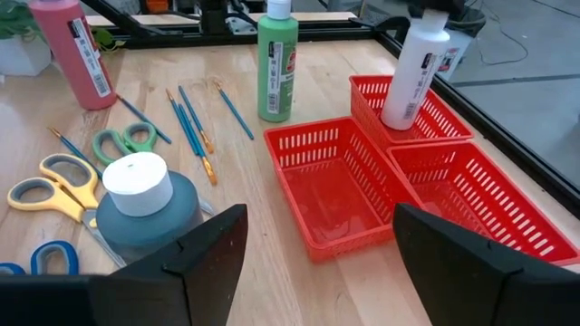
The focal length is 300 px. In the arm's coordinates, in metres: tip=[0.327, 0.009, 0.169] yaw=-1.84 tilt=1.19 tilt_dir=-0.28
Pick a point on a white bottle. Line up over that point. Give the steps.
White bottle: pixel (414, 74)
Where the gripper would land: below the image
Gap right in the image: about 0.145 m
Gap up in the image: about 0.282 m
Image right, in the arm's axes = (cos(yaw), sin(yaw)) = (cos(-1.84), sin(-1.84)) = (-0.266, -0.964)
Image up, in the arm's axes = (-sin(yaw), cos(yaw)) = (0.964, -0.266)
Move = gap right * image right + gap up * image up = 0.145 * (-0.266, -0.964) + 0.282 * (0.964, -0.266) = (0.233, -0.215) m
Target = tip + move = (0.327, 0.009) + (0.233, -0.215) = (0.560, -0.206) m
Length of the move = sqrt(0.233^2 + (-0.215)^2) = 0.317 m
Lined up to begin with (within 0.02 m)? 0.317 >= 0.02, so no
